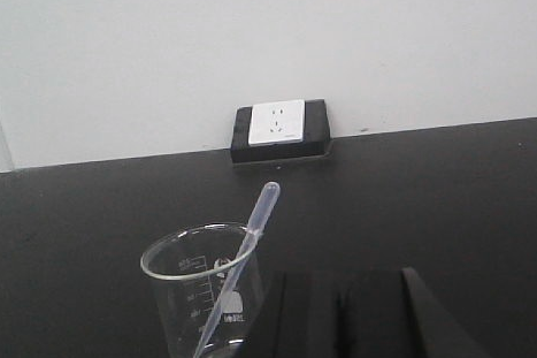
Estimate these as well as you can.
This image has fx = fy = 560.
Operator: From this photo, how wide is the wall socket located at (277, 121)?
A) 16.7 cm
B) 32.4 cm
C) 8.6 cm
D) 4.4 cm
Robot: C)
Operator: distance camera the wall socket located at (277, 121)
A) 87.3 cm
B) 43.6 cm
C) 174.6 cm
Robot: A)
